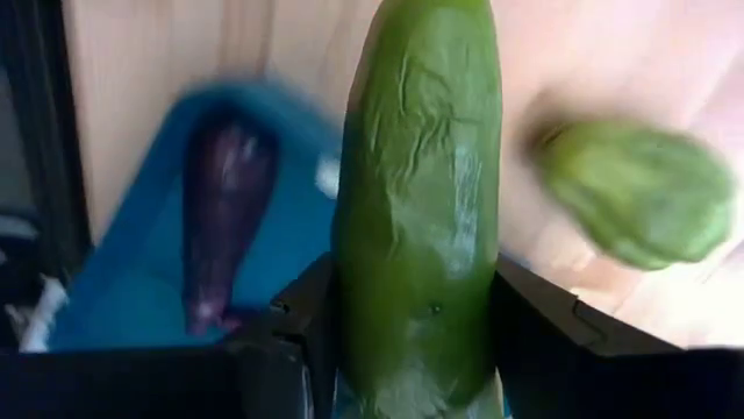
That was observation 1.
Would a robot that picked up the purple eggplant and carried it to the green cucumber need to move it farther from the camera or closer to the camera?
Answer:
closer
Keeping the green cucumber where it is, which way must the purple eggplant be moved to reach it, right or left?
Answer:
right
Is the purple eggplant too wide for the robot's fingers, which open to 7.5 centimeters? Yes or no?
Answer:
No.
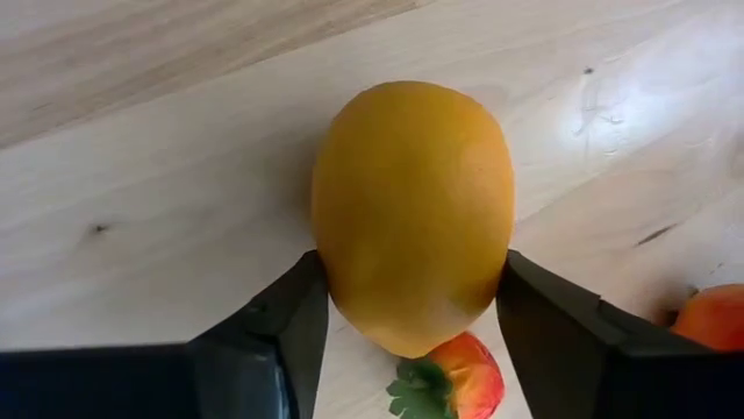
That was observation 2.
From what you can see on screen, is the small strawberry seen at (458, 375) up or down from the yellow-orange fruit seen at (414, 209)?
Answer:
down
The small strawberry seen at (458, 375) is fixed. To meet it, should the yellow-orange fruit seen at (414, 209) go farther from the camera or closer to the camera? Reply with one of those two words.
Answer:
farther
